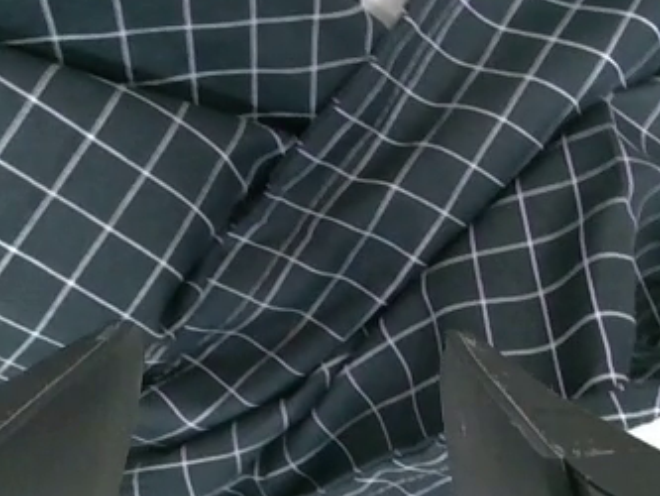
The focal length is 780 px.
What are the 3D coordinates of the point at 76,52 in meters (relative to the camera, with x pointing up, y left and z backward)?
(0.050, 0.065, -0.198)

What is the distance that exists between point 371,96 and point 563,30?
0.066 metres

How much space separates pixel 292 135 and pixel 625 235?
0.098m

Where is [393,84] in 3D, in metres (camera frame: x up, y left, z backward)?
(0.049, -0.019, -0.236)

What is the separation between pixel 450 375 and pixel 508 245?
4.12 inches

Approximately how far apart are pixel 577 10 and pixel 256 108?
0.108 m

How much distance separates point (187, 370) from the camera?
236mm

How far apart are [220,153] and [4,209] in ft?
0.189

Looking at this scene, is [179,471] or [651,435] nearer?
[179,471]

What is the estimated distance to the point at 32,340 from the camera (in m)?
0.203

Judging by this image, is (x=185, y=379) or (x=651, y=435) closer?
(x=185, y=379)

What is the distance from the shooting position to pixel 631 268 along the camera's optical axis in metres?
0.213

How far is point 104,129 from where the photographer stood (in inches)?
7.75

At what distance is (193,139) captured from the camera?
0.208 m

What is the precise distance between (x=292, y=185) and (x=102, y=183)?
5.8 cm

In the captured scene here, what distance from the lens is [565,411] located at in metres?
0.099

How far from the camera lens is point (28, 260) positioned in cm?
19.6

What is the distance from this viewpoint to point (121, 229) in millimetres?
202

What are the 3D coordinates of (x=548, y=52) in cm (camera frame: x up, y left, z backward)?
(6.0, -6.7, -24.0)

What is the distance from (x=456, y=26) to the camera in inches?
9.59
